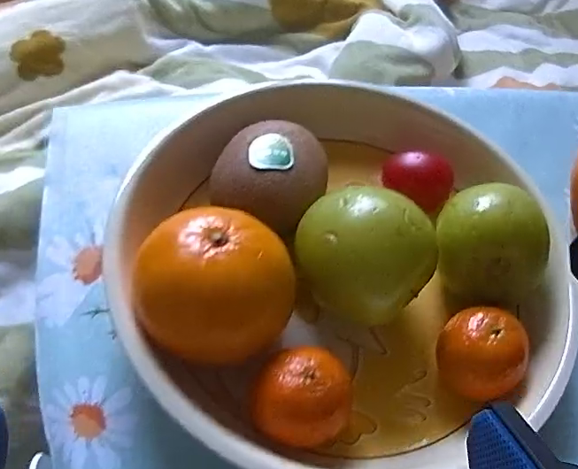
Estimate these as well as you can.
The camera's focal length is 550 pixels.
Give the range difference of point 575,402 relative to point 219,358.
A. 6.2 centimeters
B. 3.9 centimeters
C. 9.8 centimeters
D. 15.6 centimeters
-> B
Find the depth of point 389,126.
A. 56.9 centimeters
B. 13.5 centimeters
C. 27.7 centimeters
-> C
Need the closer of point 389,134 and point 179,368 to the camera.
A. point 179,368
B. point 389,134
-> A
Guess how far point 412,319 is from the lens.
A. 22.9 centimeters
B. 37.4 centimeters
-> A
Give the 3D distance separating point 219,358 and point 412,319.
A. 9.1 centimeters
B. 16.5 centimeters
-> A
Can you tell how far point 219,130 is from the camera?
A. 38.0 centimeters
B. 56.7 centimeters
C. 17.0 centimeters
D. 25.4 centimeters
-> D
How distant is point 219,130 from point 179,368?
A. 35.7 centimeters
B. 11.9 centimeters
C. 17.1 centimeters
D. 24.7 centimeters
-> B
